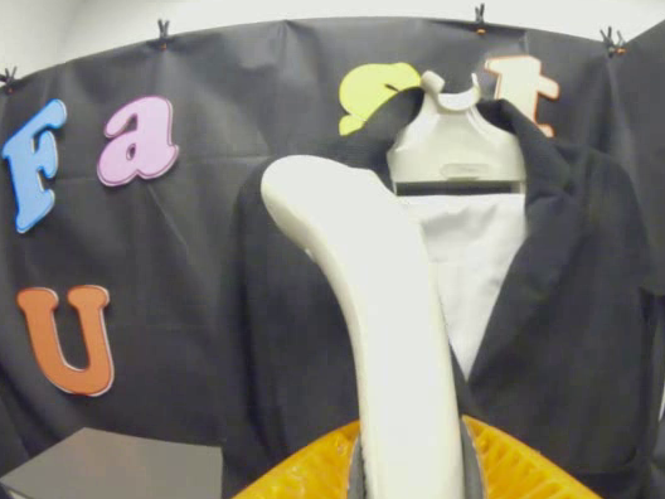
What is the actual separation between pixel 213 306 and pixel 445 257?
587 millimetres

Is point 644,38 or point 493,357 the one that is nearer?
point 493,357

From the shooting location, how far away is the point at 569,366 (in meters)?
0.30

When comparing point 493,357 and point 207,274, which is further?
point 207,274

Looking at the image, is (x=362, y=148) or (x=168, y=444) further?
(x=168, y=444)

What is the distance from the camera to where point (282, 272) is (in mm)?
352

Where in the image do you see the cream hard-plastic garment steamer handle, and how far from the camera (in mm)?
(389, 368), 109 mm

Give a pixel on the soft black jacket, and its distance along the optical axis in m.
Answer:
[572, 330], 0.301 m

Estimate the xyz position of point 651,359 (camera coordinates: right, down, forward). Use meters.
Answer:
(0.312, 0.129, 0.298)

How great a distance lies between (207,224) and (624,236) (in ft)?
2.38

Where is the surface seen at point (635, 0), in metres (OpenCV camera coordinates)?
(0.860, -0.922, 0.741)

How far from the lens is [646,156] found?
68.3 cm

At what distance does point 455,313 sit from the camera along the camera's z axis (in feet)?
1.04

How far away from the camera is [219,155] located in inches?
31.95

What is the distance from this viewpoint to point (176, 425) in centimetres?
78.0

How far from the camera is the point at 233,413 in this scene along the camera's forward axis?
1.266ft

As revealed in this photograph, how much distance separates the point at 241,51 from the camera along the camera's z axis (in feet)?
2.73

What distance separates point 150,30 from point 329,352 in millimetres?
1073

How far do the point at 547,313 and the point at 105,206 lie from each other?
2.933 ft
